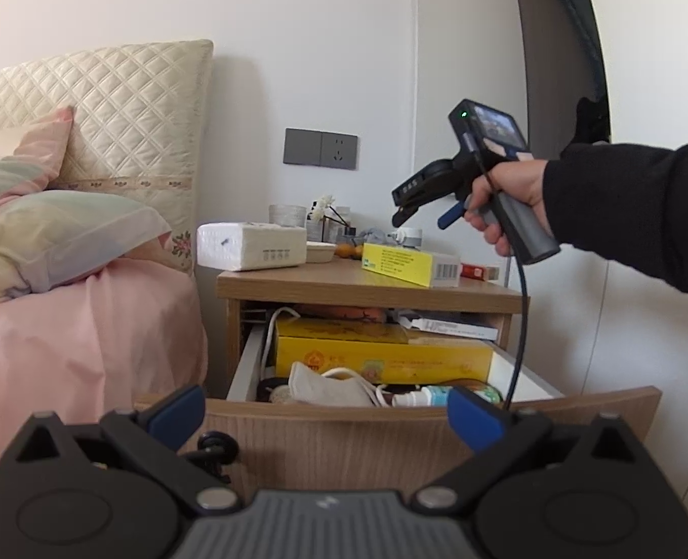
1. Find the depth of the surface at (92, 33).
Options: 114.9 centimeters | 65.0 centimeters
65.0 centimeters
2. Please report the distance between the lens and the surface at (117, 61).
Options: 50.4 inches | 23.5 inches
23.5 inches
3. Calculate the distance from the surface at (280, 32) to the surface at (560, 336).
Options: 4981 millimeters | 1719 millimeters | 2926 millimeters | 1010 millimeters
1010 millimeters
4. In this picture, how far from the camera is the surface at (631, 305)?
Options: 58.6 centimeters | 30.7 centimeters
58.6 centimeters
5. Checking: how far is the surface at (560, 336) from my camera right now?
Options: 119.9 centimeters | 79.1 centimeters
79.1 centimeters
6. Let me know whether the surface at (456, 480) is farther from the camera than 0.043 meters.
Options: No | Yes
Yes
